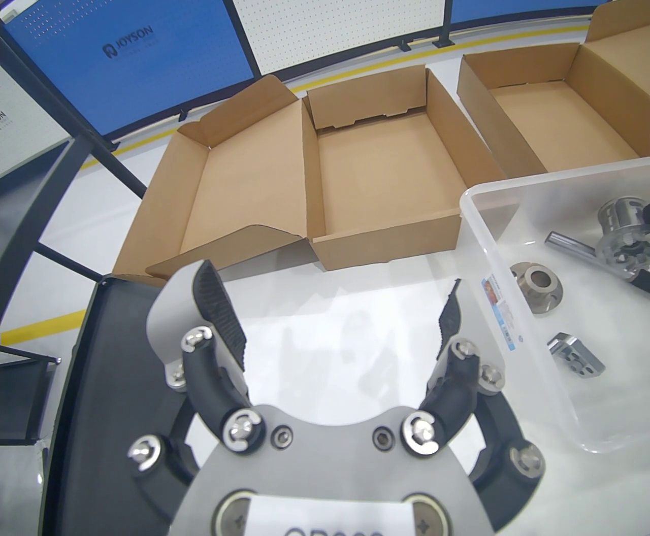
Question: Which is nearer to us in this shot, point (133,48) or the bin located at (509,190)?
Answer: The bin located at (509,190)

